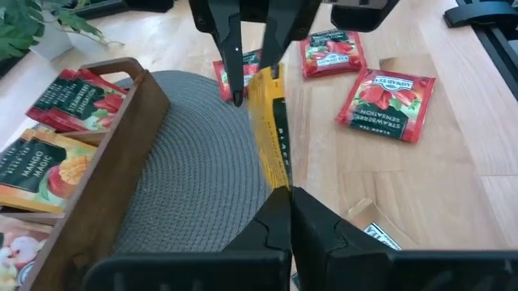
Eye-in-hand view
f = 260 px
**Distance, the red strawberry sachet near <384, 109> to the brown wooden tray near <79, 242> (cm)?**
26.3

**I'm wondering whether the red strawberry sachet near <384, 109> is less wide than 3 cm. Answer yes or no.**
no

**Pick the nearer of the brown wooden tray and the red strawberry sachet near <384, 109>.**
brown wooden tray

